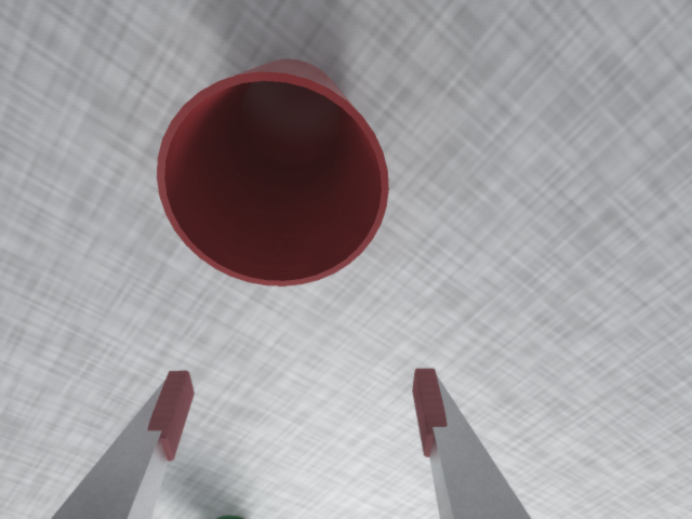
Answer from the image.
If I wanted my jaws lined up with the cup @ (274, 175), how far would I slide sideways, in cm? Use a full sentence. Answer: The lateral shift required before the jaws line up with the cup @ (274, 175) is 2.6 centimetres left.
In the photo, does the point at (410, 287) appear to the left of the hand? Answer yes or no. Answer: No.
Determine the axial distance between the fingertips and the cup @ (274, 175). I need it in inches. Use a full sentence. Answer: The cup @ (274, 175) lies ahead of the gripper tips, along the gripper axis, by 6.3 inches.
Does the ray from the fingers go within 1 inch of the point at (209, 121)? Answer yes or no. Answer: No.
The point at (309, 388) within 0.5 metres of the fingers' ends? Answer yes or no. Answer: Yes.
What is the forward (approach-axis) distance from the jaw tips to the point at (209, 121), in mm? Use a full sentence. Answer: Counting only the direction the gripper points, the point at (209, 121) is ahead of the jaw tips by 117 millimetres.
